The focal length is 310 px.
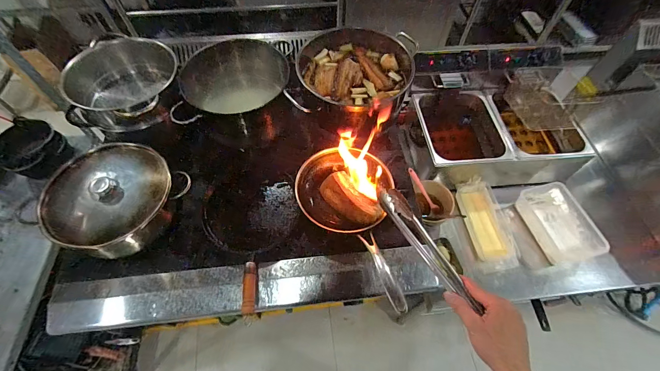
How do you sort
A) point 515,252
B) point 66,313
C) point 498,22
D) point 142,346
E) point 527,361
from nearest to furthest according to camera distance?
point 527,361 → point 66,313 → point 515,252 → point 142,346 → point 498,22

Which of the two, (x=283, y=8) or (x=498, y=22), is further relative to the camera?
(x=498, y=22)

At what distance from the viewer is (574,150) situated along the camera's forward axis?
3.327 ft

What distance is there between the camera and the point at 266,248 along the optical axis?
768mm

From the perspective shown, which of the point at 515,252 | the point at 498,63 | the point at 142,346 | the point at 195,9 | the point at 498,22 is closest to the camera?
the point at 515,252

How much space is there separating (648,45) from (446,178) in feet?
2.70

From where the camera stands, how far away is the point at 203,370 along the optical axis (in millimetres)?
1281

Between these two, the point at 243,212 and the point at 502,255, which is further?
the point at 502,255

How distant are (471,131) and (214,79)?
872 mm

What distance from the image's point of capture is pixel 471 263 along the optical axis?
3.110 ft

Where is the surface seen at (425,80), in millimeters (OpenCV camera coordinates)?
(335, -369, 1083)

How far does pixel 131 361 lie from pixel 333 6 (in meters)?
1.90

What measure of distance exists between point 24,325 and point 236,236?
1.955 feet

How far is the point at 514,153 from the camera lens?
0.97 metres

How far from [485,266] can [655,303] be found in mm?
994

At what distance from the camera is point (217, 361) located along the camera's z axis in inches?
51.09

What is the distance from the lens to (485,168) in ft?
3.31

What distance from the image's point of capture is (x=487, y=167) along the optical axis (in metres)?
1.01

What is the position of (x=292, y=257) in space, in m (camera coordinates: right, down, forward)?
(-0.093, 0.179, 0.770)

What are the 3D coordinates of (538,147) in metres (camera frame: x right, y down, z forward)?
(0.736, -0.135, 1.085)

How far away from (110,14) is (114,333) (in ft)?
4.87

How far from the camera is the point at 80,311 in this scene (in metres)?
0.70

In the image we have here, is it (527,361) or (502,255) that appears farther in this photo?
(502,255)
